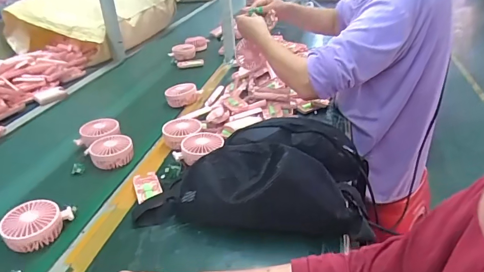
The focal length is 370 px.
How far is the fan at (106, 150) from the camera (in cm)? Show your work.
Edge pixels: (85, 151), (133, 151)
Actual span ≈ 10.4 cm
Apparent span = 133 - 85 = 48 px
Depth = focal length · actual span / apparent span = 370 · 10.4 / 48 = 80.2 cm
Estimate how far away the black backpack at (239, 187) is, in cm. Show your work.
Edge pixels: (132, 214), (373, 232)
Actual span ≈ 43.4 cm
Apparent span = √((373 - 132)² + (232 - 214)²) = 242 px
Depth = focal length · actual span / apparent span = 370 · 43.4 / 242 = 66.4 cm
